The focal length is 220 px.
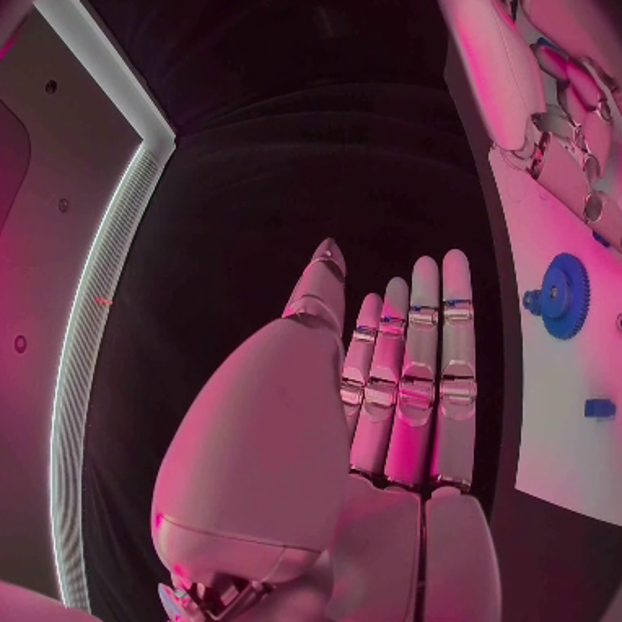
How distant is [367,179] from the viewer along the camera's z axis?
27.97 inches

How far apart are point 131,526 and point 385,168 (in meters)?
1.531

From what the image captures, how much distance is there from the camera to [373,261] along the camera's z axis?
0.616 m

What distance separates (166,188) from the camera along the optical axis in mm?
1134

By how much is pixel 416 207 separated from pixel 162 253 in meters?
1.086

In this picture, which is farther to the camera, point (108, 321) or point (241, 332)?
point (108, 321)

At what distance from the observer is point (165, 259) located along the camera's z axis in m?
0.909

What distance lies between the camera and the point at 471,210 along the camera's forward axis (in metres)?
0.569

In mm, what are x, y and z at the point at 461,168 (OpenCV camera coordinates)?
(515, -404, 619)

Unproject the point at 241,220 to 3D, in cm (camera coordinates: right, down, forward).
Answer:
(-26.4, -28.4, 82.0)

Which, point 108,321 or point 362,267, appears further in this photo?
point 108,321

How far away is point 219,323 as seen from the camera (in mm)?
707

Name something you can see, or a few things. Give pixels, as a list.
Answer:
- blue toothed gear [564,295]

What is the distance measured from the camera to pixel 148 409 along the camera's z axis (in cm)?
69.4

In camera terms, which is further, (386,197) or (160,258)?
(160,258)

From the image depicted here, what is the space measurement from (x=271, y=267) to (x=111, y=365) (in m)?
0.946

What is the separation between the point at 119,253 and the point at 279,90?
1206 millimetres

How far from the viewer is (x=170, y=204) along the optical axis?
1053 mm
